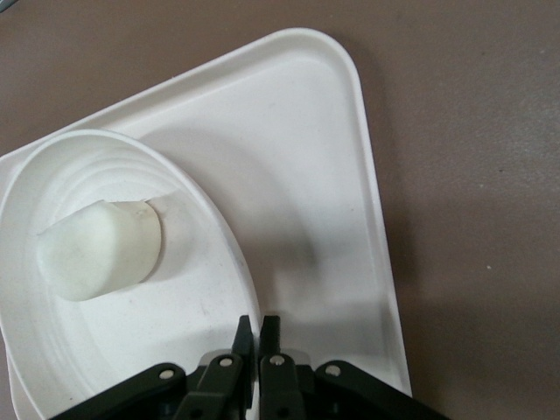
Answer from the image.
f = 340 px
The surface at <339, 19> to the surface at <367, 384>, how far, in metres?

~0.150 m

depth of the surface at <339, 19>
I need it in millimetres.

~155 mm

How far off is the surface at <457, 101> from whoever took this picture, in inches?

~5.3 in

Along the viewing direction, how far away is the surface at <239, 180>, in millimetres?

~178 mm

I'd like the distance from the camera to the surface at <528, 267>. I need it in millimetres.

~127 mm

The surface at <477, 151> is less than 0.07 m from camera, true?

no

